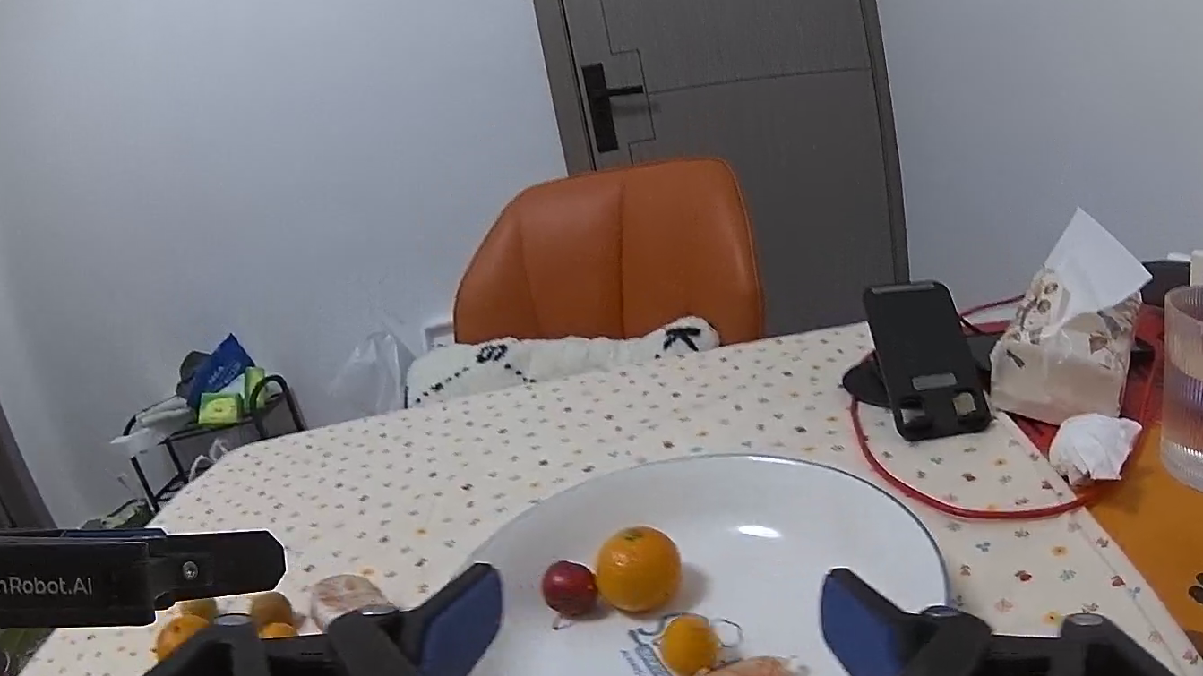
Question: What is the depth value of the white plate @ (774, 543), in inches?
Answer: Roughly 12.4in.

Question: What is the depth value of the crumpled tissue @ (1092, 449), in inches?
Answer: Roughly 11.7in.

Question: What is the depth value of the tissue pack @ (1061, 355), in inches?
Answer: Roughly 14.0in.

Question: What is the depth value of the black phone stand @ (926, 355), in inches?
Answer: Roughly 16.5in.

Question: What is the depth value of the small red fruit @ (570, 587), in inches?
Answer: Roughly 11.6in.

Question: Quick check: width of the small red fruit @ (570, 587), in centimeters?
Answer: Roughly 2.6cm.

